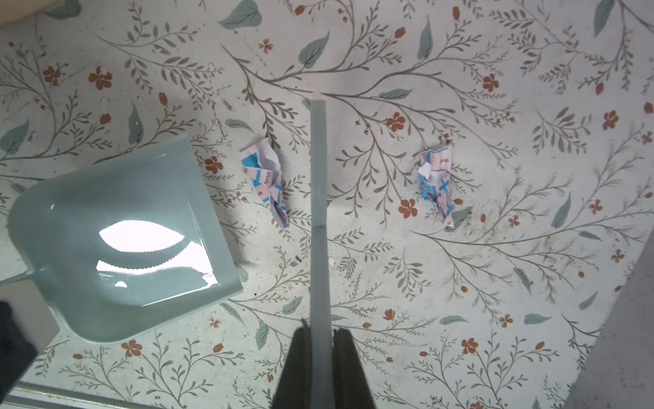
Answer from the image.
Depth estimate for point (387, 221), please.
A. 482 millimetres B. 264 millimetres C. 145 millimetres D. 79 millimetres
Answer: B
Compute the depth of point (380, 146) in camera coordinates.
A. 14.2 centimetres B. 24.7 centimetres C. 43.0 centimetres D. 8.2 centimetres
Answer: B
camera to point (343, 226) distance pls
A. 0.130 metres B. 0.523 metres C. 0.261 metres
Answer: C
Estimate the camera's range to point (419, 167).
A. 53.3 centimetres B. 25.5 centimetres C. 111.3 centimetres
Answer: B
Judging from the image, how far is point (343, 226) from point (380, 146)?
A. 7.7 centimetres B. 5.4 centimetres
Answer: A
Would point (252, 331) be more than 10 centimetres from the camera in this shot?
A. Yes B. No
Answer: A
